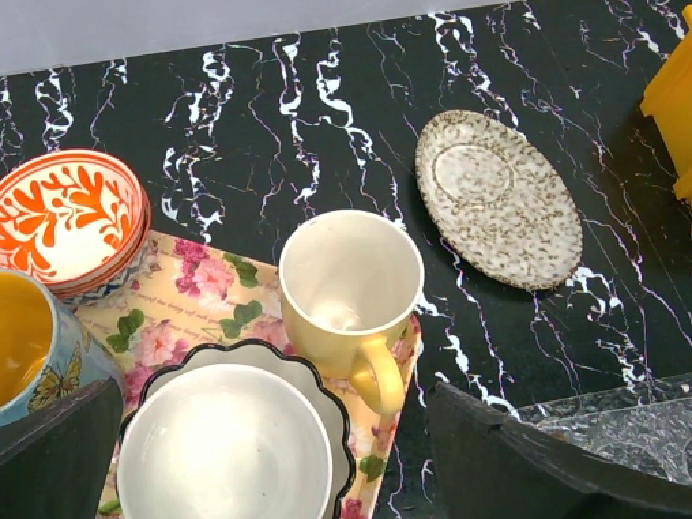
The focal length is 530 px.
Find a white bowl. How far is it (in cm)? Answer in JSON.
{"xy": [225, 461], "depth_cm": 33.5}
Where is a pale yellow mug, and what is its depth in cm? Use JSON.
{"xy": [349, 266], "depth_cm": 34.6}
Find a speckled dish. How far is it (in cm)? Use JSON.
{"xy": [497, 199], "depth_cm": 43.0}
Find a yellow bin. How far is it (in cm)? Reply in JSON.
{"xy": [676, 102], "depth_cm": 43.4}
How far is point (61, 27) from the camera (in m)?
0.492
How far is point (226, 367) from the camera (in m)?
0.301
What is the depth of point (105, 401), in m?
0.138
